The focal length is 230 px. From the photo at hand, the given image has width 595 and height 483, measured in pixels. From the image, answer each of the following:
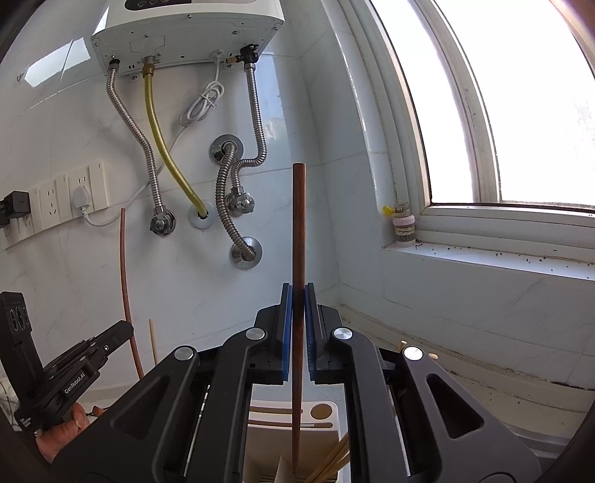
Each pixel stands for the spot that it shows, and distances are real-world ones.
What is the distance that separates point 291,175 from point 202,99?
0.246 m

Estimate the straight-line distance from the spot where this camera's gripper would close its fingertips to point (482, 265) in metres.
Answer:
0.295

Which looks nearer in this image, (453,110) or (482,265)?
(482,265)

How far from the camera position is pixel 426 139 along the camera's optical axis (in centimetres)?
37.0

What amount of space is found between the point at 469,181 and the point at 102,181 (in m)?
0.664

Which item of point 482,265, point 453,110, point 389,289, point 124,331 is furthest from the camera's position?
point 389,289

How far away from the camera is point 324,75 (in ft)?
1.373

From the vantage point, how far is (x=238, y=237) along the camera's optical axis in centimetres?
35.9

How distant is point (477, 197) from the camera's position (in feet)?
1.030

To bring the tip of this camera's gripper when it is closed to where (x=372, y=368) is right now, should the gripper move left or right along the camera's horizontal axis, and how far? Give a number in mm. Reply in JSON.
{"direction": "right", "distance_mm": 23}

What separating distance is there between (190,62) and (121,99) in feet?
0.521

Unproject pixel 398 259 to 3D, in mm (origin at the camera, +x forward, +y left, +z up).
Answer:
(394, -192, -47)

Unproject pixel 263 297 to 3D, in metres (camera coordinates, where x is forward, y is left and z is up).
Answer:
(0.477, 0.070, -0.136)

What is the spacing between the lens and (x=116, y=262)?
1.069 ft

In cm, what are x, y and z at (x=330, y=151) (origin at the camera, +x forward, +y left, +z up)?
(48.0, -7.8, 18.3)

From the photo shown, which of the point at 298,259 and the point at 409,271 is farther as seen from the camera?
the point at 409,271

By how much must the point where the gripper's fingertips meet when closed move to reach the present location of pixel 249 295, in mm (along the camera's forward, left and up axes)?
(332, 98, -91)

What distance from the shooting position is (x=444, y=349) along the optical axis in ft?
1.047

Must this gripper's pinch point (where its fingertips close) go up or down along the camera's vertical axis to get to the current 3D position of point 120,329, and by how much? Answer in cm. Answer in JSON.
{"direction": "down", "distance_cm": 5.5}

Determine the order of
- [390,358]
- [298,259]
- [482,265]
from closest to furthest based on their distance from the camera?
[390,358], [298,259], [482,265]

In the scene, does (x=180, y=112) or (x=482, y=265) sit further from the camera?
(x=180, y=112)

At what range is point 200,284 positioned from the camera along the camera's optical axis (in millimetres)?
411

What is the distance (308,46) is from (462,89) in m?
0.368

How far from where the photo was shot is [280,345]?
75 mm

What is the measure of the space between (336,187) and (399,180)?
141mm

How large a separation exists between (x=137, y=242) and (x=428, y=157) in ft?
1.894

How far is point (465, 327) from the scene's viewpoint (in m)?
0.281
